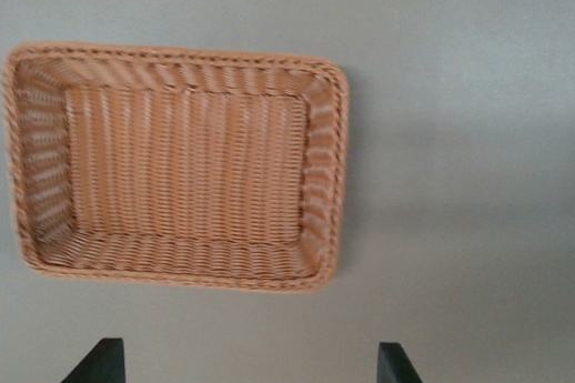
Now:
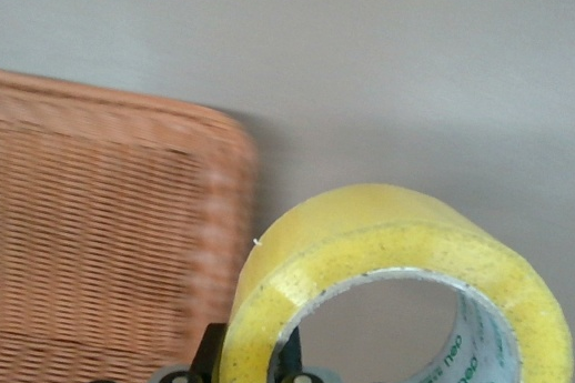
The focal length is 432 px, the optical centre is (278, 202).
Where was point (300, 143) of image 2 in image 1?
[372, 82]
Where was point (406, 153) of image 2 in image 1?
[447, 81]
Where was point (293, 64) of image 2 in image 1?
[363, 27]
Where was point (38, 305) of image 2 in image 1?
[199, 215]
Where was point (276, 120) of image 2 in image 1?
[355, 67]
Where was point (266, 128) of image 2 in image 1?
[348, 73]
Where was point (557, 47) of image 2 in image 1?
out of view
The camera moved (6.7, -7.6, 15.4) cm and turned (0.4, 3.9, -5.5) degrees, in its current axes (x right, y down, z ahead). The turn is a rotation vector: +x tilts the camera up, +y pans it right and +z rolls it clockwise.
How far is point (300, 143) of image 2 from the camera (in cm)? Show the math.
In image 1: (372, 82)
Lens distortion: small
Without the rotation = (372, 82) rotated by (-0.4, -3.9, 5.5) degrees = (352, 95)
Shift in x = 352 - 300 = 52 px
Pixels from centre = 352 - 278 = 74 px
Depth = (focal length * move right - pixels from centre * move ahead) / shift = (432 * 6.7 - 74 * 15.4) / 52 = (2894.4 - 1139.6) / 52 = 1754.8 / 52 = 33.7 cm
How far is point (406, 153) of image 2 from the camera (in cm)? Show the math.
In image 1: (447, 81)
Lens distortion: small
Without the rotation = (447, 81) rotated by (-0.4, -3.9, 5.5) degrees = (424, 102)
Shift in y = 102 - 153 = -51 px
Pixels from centre = 102 - 202 = -100 px
Depth = (focal length * move down - pixels from centre * move ahead) / shift = (432 * (-7.6) - (-100) * 15.4) / (-51) = (-3283.2 - (-1540)) / (-51) = -1743.2 / (-51) = 34.2 cm
